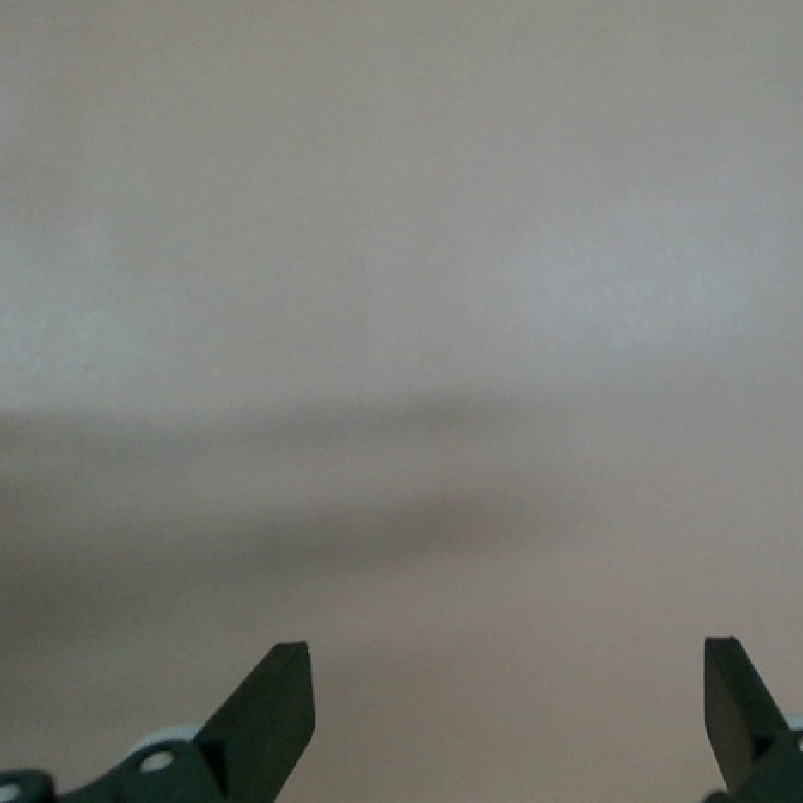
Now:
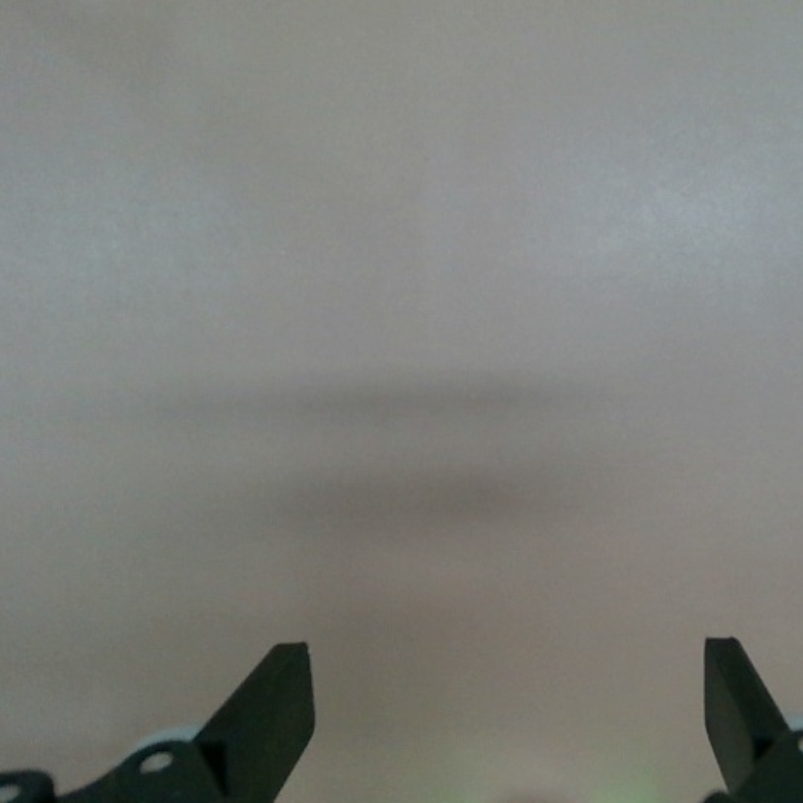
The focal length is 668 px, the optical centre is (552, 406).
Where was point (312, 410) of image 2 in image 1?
[252, 575]
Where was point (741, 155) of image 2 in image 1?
[710, 275]
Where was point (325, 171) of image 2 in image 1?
[256, 313]
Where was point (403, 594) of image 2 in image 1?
[367, 773]
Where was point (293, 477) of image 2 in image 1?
[234, 652]
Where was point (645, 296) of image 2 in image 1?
[618, 428]
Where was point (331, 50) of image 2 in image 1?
[257, 185]
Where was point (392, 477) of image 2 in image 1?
[349, 643]
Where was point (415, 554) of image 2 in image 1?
[379, 728]
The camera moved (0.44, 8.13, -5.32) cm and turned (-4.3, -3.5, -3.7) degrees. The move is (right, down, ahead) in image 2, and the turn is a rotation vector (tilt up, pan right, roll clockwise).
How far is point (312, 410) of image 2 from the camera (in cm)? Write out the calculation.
In image 1: (252, 575)
Lens distortion: small
With the camera's turn undone = (252, 575) rotated by (4.3, 3.5, 3.7) degrees = (296, 502)
Disparity in y = 502 - 410 = 92 px
Pixels from centre = 502 - 406 = 96 px
Depth = (focal length * move down - pixels from centre * move ahead) / disparity = (668 * 8.13 - 96 * (-5.32)) / 92 = (5430.84 - (-510.72)) / 92 = 5941.56 / 92 = 64.6 cm
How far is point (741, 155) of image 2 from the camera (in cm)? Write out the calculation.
In image 1: (710, 275)
Lens distortion: small
With the camera's turn undone = (710, 275) rotated by (4.3, 3.5, 3.7) degrees = (767, 232)
Disparity in y = 232 - 155 = 77 px
Pixels from centre = 232 - 406 = -174 px
Depth = (focal length * move down - pixels from centre * move ahead) / disparity = (668 * 8.13 - (-174) * (-5.32)) / 77 = (5430.84 - 925.68) / 77 = 4505.16 / 77 = 58.5 cm
